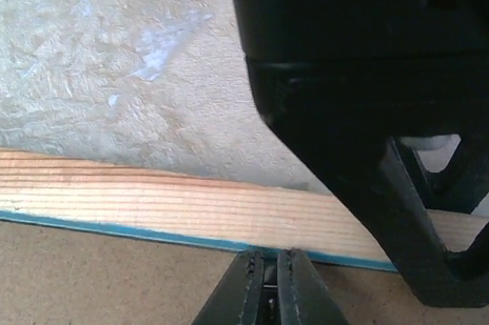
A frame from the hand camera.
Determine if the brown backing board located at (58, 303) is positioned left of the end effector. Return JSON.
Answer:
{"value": true}
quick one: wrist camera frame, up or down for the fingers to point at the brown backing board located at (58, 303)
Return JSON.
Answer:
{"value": "down"}
